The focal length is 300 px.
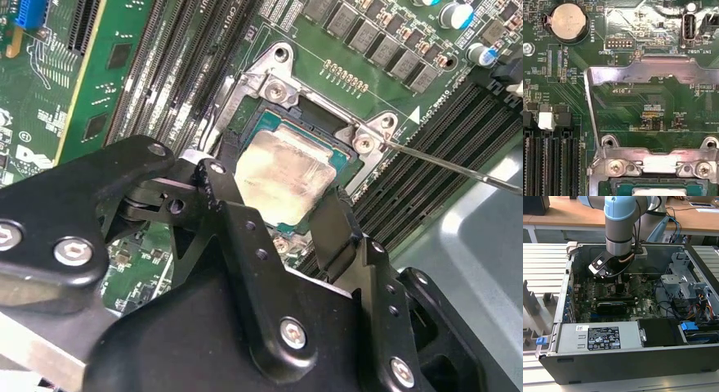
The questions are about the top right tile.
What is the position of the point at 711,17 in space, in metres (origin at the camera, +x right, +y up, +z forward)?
(0.047, 0.042, 0.155)

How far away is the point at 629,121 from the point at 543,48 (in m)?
0.063

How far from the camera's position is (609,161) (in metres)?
0.159

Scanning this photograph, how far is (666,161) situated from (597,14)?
0.089m

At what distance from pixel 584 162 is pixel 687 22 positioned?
0.092 m

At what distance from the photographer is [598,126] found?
16.1 cm

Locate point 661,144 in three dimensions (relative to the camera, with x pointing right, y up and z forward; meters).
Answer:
(0.022, -0.025, 0.161)

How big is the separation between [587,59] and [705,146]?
80 mm

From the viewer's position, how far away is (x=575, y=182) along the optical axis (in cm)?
16.3

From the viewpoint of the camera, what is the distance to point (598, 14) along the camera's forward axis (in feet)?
0.557

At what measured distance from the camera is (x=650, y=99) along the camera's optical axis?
0.535 feet

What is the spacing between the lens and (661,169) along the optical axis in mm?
154

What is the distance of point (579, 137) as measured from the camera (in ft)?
0.542

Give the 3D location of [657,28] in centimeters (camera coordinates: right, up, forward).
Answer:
(2.1, 3.9, 16.6)

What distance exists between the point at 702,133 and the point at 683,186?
0.030 metres

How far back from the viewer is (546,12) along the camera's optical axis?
0.567 ft

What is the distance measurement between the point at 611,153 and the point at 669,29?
0.075 m

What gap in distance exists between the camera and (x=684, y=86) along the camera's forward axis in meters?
0.162

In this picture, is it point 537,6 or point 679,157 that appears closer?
point 679,157
